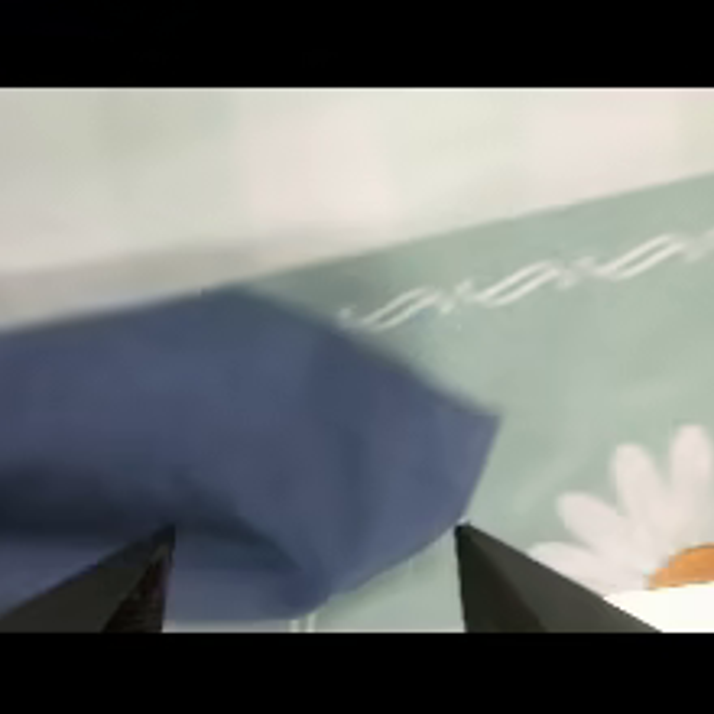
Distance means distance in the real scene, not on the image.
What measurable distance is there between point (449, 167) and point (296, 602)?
0.153m

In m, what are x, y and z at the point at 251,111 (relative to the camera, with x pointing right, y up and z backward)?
(-0.031, 0.071, -0.217)

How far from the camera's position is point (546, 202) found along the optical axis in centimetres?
22.7

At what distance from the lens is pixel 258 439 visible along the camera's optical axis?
0.247 meters

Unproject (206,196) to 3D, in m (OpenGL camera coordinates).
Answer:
(-0.046, 0.048, -0.225)

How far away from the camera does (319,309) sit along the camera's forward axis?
0.236m

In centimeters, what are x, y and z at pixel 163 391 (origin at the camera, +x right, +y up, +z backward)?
(-6.4, -1.1, -24.2)

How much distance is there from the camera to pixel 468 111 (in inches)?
8.61

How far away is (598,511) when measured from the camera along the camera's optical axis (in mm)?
253

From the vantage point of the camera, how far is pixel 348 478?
0.249 m

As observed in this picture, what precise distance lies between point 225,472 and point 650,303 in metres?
0.146

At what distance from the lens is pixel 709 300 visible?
0.235m

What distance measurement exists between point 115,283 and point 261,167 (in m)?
0.059

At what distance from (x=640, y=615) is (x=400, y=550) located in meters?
0.086

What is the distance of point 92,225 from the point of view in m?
0.227

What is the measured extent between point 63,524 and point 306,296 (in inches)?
4.66

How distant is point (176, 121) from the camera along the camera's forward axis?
21.8 centimetres
